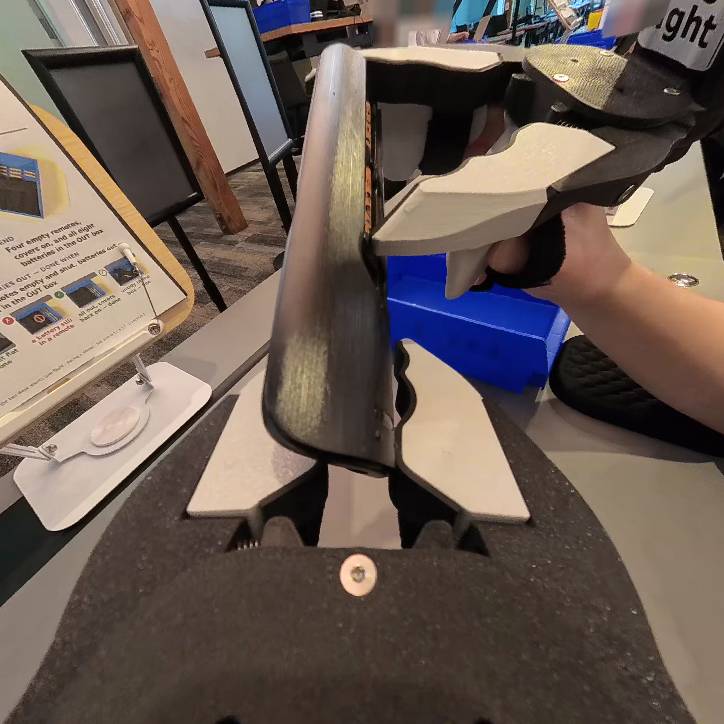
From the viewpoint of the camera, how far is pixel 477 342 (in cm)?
33.8

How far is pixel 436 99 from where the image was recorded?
147 mm

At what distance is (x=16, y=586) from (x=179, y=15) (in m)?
5.636

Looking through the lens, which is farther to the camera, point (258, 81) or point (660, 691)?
point (258, 81)

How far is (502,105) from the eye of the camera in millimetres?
153

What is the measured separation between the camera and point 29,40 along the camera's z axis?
2470 mm

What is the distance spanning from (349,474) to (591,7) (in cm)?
588.7

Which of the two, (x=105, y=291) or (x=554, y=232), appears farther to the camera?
(x=105, y=291)

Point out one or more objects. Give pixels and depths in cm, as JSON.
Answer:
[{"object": "black remote", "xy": [333, 274], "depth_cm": 7.5}, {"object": "blue bin", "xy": [470, 329], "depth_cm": 32.8}, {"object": "table", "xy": [626, 529], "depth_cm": 25.9}]

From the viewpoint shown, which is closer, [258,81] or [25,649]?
[25,649]

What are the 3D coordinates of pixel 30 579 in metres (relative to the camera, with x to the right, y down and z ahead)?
(-0.333, 0.218, 0.305)

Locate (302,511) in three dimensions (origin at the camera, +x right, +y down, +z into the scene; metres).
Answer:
(-0.014, 0.035, 0.072)

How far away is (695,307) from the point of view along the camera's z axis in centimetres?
21.4

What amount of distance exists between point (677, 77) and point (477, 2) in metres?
6.893

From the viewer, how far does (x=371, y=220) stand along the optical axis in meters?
0.101

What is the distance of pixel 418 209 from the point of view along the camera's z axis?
91 millimetres

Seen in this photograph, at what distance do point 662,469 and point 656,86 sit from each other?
31.6 centimetres

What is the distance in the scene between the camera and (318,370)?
63 mm
